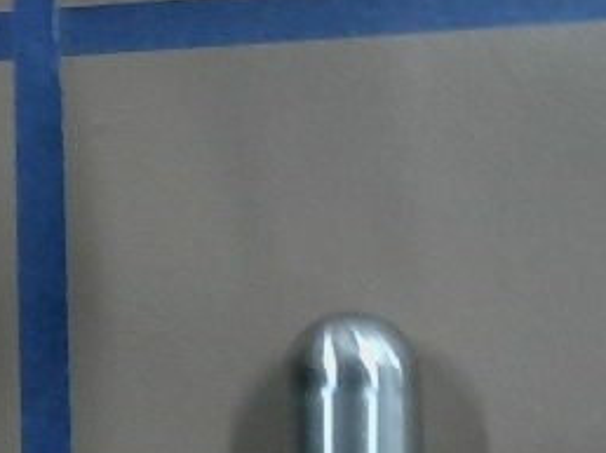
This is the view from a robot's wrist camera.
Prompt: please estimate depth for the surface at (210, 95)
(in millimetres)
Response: 209 millimetres

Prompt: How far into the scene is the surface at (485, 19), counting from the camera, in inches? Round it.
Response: 8 inches

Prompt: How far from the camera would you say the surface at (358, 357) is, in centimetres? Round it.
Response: 20 centimetres

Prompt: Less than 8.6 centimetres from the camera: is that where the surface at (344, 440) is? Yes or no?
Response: no

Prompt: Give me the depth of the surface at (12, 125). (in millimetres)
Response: 212 millimetres

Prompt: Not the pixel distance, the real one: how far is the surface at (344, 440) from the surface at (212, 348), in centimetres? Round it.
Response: 3 centimetres

